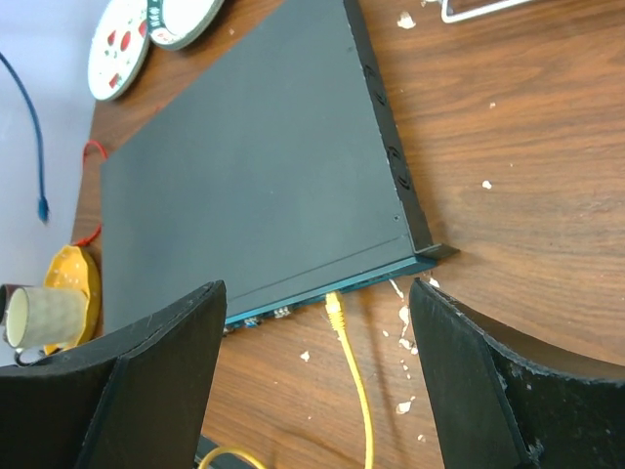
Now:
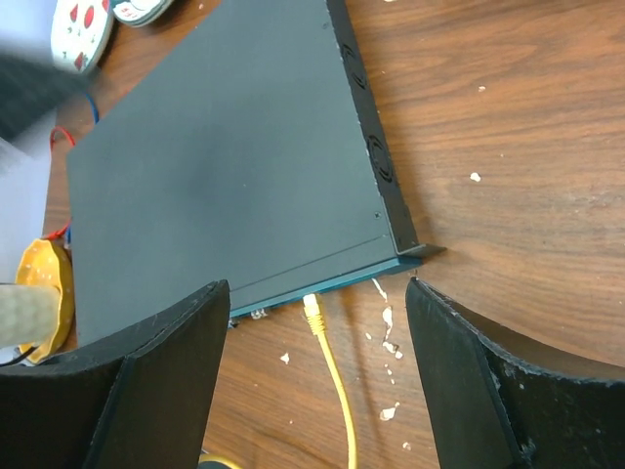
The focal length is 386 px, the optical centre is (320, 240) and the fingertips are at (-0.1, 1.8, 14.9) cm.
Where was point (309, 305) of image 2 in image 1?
[331, 302]
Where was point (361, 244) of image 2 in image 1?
[381, 245]
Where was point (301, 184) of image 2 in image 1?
[324, 190]
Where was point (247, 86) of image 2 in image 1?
[275, 102]
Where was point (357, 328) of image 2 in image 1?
[375, 326]
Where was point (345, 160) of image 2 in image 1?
[366, 168]
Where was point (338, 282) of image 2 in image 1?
[358, 280]
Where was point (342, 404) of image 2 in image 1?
[360, 399]
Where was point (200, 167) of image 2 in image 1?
[227, 176]
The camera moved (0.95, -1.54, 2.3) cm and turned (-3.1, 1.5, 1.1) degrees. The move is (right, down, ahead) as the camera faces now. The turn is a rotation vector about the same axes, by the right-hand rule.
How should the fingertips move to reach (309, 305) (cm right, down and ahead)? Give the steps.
Same point in image 1: (331, 302)
Lens distortion: small
Without the rotation = (331, 302) rotated by (3.1, -1.5, -1.1) degrees = (322, 281)
Disparity in y = 281 − 305 = -24 px
Pixels from centre = 281 − 240 = 41 px
Depth = (focal length × move down − pixels from centre × move ahead) ÷ disparity = (386 × (-1.54) − 41 × 2.3) ÷ (-24) = (-594.44 − 94.3) ÷ (-24) = -688.74 ÷ (-24) = 28.7 cm
Right of the camera = (x − centre x) × depth ÷ focal length = (309 − 320) × 28.7 ÷ 386 = -0.8 cm
Down from the camera = (y − centre y) × depth ÷ focal length = (305 − 240) × 28.7 ÷ 386 = 4.8 cm
From the fingertips = (right, down, depth) − fingertips = (-0.8, 4.8, 28.7) − (-0.1, 1.8, 14.9) = (-0.7, 3.0, 13.8) cm
Between the fingers? no
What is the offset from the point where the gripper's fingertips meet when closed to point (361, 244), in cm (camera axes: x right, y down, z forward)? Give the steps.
Same point in image 1: (381, 245)
Lens distortion: small
Without the rotation = (381, 245) rotated by (3.1, -1.5, -1.1) degrees = (371, 223)
Disparity in y = 223 − 244 = -21 px
Pixels from centre = 223 − 240 = -17 px
Depth = (focal length × move down − pixels from centre × move ahead) ÷ disparity = (386 × (-1.54) − (-17) × 2.3) ÷ (-21) = (-594.44 − (-39.1)) ÷ (-21) = -555.34 ÷ (-21) = 26.4 cm
Right of the camera = (x − centre x) × depth ÷ focal length = (361 − 320) × 26.4 ÷ 386 = 2.8 cm
Down from the camera = (y − centre y) × depth ÷ focal length = (244 − 240) × 26.4 ÷ 386 = 0.3 cm
From the fingertips = (right, down, depth) − fingertips = (2.8, 0.3, 26.4) − (-0.1, 1.8, 14.9) = (2.9, -1.5, 11.5) cm
Between the fingers? no
